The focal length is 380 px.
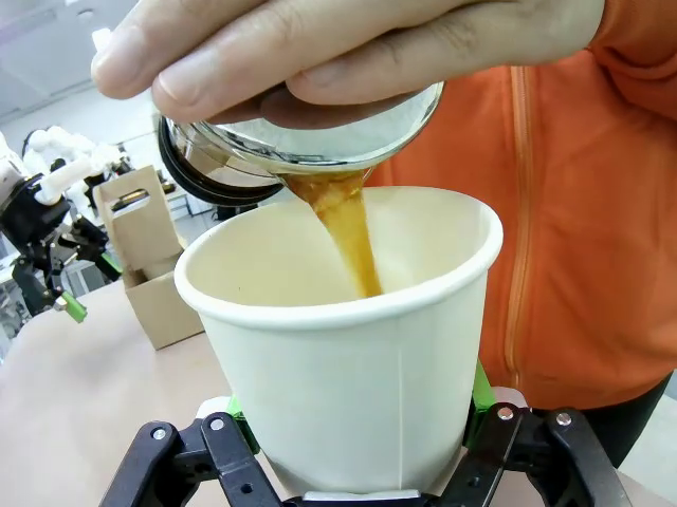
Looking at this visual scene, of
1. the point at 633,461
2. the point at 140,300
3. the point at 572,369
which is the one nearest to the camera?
the point at 572,369

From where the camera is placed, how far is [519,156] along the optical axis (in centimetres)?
24.8

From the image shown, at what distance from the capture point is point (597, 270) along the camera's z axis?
0.773 ft

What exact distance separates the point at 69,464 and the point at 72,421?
7.4 cm

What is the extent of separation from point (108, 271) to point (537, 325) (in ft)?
1.630

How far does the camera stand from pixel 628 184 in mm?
206

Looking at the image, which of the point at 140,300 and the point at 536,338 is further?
the point at 140,300

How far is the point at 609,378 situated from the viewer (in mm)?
254

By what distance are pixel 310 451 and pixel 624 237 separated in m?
0.254

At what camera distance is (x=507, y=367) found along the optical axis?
307 millimetres

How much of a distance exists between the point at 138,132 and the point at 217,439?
21.187 ft

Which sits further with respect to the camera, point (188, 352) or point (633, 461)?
point (633, 461)

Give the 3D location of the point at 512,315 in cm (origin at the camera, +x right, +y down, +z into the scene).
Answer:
(13.9, 4.3, 28.5)

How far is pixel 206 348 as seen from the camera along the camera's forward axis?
445 mm

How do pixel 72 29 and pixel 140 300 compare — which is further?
pixel 72 29

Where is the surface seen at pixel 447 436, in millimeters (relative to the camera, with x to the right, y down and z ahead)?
(27, 44, 87)

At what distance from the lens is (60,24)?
7.421ft

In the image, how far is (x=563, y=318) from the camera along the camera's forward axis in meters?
0.262

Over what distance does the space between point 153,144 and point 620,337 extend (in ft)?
21.282

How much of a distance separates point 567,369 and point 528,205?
0.460 ft

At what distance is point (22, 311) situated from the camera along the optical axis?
175.7 centimetres

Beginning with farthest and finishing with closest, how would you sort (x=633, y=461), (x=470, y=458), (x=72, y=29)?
(x=72, y=29), (x=633, y=461), (x=470, y=458)

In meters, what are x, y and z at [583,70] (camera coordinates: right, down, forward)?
(0.169, -0.133, 0.203)
